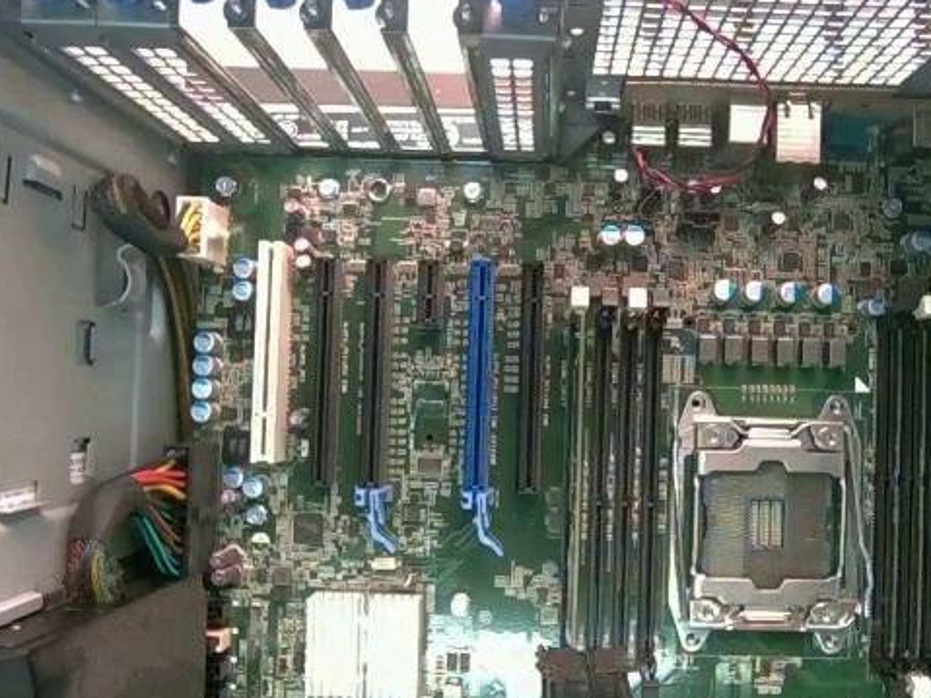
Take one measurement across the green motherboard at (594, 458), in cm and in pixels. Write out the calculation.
Physical size ≈ 26.1 cm
Edge pixels: (223, 457), (874, 460)
Apparent size = √((874 − 223)² + (460 − 457)²) = 651 px
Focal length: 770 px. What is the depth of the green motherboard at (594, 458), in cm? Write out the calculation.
Distance from the camera = focal length × physical size / apparent size = 770 × 26.1 / 651 = 30.9 cm
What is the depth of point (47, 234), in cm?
22.9
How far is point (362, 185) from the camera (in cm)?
31.2
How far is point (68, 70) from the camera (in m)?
0.229
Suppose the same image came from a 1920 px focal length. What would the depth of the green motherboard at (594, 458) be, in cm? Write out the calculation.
Distance from the camera = focal length × physical size / apparent size = 1920 × 26.1 / 651 = 77.0 cm
